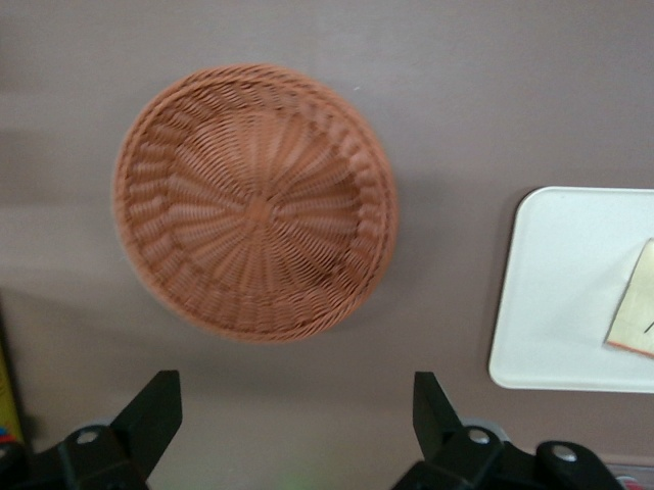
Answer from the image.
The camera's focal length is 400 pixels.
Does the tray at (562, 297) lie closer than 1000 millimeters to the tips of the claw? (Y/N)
Y
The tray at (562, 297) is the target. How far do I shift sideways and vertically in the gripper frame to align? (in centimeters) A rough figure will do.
right: 30 centimeters, down: 6 centimeters
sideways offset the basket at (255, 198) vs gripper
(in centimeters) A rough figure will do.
left: 7 centimeters
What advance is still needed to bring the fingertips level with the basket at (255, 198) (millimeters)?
293 millimeters
